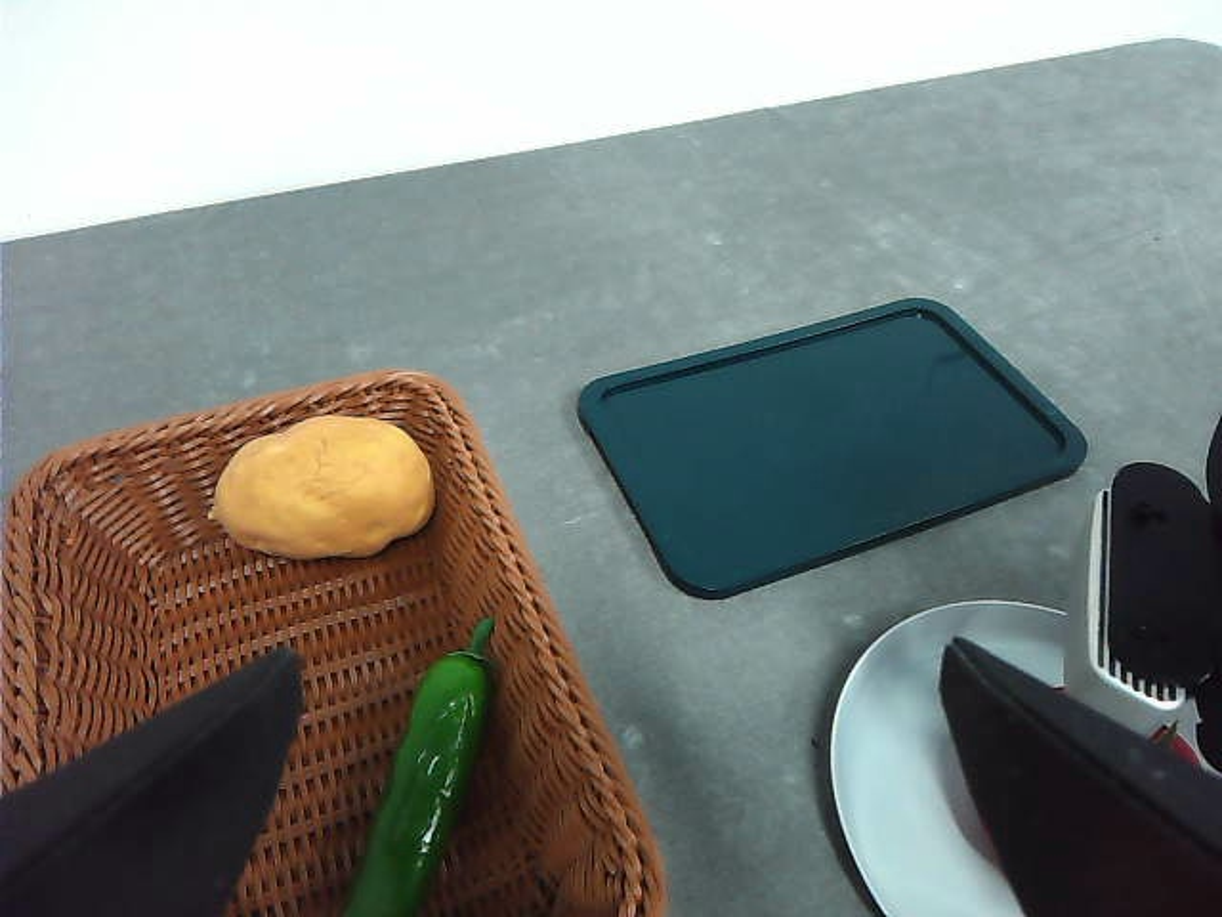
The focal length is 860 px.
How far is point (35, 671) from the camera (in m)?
0.326
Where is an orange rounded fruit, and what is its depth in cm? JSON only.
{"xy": [323, 484], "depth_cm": 38.4}
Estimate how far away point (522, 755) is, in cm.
34.9
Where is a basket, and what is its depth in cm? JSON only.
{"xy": [554, 631], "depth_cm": 34.7}
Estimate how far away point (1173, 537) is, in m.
0.257
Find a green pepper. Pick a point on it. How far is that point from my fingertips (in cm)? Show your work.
Where the fingertips would meet: pixel (632, 668), depth: about 12.3 cm
Green pepper: pixel (432, 774), depth: about 32.7 cm
Ahead = object depth - fingertip depth = 32.7 - 12.3 = 20.4 cm
Right of the fingertips: about -7.4 cm
Down from the fingertips: about 8.9 cm
Distance = sqrt(ahead^2 + right^2 + down^2) = sqrt(20.4^2 + (-7.4)^2 + 8.9^2) = 23.5 cm
